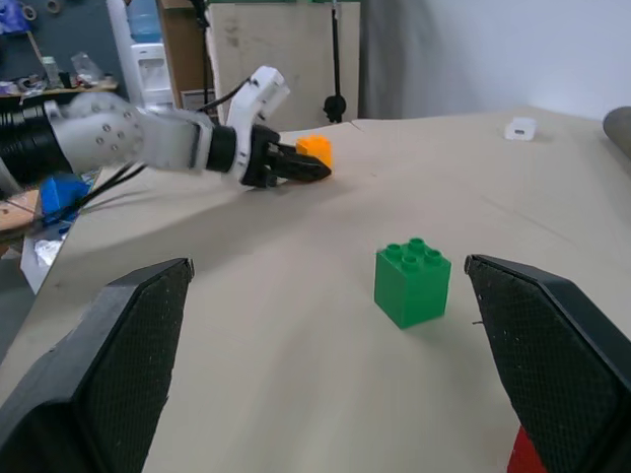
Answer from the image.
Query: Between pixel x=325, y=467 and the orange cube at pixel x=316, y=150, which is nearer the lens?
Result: Pixel x=325, y=467
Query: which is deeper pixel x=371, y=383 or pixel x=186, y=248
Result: Pixel x=186, y=248
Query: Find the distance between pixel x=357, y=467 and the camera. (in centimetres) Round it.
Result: Approximately 16 cm
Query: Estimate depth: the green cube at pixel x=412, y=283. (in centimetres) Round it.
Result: Approximately 23 cm
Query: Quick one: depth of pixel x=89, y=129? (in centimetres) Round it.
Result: Approximately 31 cm
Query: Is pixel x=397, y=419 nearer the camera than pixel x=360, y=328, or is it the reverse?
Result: Pixel x=397, y=419
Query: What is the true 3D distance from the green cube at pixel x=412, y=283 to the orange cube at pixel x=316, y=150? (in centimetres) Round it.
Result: Approximately 28 cm
